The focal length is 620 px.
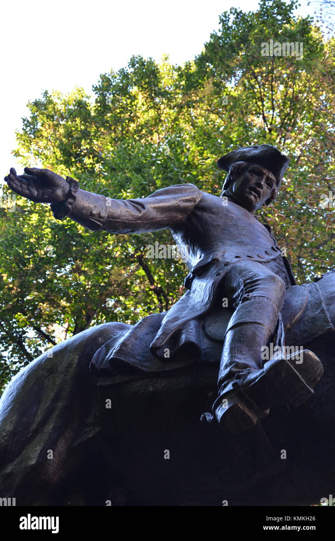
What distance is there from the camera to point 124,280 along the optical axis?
12984 millimetres

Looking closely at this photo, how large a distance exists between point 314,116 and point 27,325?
7875 millimetres

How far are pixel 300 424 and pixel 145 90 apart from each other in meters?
15.6

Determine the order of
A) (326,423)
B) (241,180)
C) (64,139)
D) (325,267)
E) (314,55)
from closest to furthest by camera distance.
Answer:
(326,423) → (241,180) → (325,267) → (314,55) → (64,139)

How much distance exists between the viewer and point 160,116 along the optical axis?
669 inches

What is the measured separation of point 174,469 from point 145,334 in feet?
2.14

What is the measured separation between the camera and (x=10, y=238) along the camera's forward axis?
44.6 ft

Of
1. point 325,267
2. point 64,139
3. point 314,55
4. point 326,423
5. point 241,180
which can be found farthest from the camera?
point 64,139

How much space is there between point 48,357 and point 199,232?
3.53ft

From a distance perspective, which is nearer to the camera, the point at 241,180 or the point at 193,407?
the point at 193,407

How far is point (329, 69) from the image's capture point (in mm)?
13898

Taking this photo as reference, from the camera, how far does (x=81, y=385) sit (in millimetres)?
3125

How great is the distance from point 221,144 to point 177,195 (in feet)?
31.0

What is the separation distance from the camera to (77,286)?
12984 mm

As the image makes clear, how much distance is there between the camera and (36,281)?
13250 mm

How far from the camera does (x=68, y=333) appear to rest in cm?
1356

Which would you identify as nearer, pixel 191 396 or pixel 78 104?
pixel 191 396

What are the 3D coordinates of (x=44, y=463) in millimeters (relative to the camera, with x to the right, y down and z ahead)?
(-575, 905, 2934)

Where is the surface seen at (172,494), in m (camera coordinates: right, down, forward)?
(0.03, 1.12, 3.12)

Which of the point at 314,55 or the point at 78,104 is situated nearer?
the point at 314,55

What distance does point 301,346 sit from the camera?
2.80 meters

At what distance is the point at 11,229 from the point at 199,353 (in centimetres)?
1183

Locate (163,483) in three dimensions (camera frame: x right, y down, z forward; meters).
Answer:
(-0.02, 1.04, 3.06)
